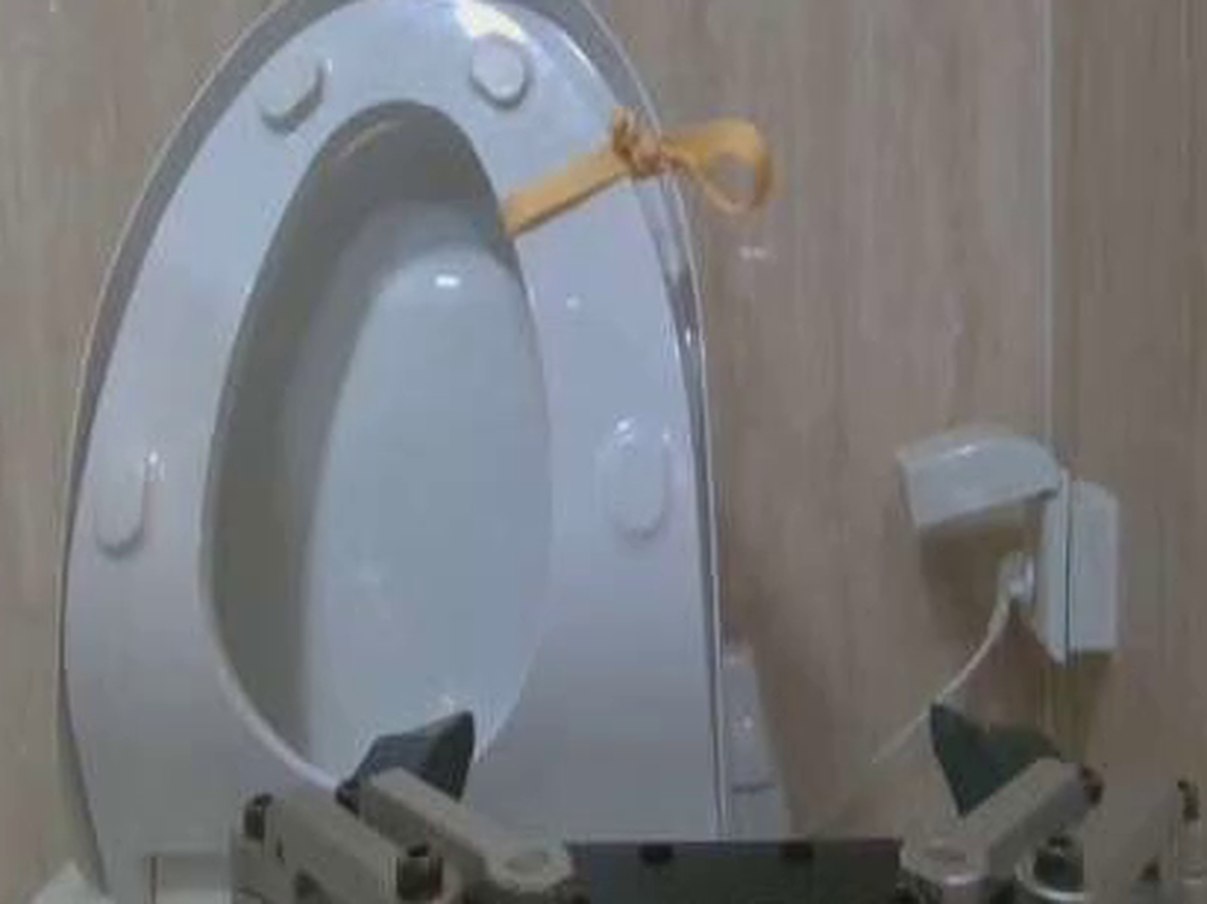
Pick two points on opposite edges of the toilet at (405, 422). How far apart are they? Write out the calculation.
Physical span ~ 37.2 cm
Edges: (74, 441), (702, 406)
Span in the image = sqrt((702 - 74)**2 + (441 - 406)**2) = 629 px
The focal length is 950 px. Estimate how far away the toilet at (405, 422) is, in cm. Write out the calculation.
Distance from the camera = focal length * physical span / span in the image = 950 * 37.2 / 629 = 56.2 cm
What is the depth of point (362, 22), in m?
0.583
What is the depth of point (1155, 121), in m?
0.621
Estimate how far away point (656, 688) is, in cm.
50.1
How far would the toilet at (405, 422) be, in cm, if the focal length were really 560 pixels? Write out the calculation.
Distance from the camera = focal length * physical span / span in the image = 560 * 37.2 / 629 = 33.1 cm
